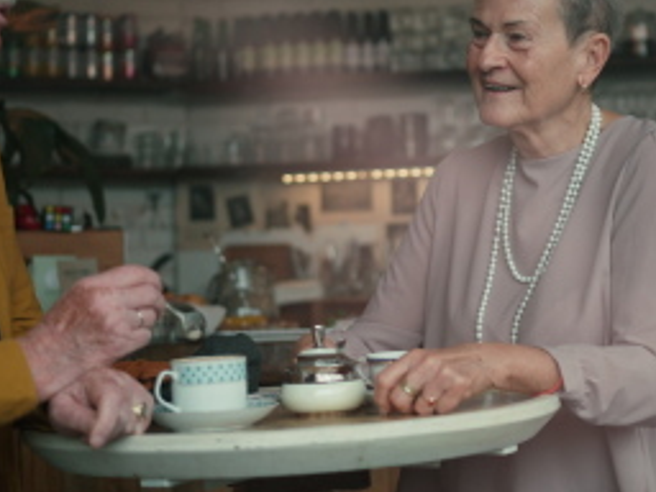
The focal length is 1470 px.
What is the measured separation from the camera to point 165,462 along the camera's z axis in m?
1.72

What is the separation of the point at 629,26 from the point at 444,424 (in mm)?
6000

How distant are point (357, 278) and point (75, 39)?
1.96m

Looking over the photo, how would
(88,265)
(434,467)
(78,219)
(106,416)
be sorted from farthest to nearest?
(78,219), (88,265), (434,467), (106,416)

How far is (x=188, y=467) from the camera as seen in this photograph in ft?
5.65

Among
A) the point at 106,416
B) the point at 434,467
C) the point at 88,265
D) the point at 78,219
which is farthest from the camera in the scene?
the point at 78,219

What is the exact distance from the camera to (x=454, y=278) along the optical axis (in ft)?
8.41

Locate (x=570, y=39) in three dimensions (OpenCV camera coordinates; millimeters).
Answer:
(415, -354, 2496)

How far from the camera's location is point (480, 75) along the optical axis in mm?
2511

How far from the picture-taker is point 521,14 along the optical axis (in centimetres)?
248

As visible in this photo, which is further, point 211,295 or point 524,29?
point 211,295

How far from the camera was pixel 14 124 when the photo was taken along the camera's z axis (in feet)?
15.8

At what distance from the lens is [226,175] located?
8.03 meters

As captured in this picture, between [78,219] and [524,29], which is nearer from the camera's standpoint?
[524,29]

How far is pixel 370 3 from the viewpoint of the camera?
26.3ft

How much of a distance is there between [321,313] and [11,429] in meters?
5.28

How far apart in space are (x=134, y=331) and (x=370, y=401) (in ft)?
1.40

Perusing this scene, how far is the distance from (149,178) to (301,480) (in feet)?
19.9

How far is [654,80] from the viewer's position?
7.49 metres

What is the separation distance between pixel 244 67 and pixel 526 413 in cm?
630

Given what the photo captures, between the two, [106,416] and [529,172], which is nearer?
[106,416]

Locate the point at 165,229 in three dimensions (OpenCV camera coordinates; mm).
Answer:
(-891, -93, 8178)

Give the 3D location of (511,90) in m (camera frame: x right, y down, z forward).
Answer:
(0.31, -0.26, 2.49)
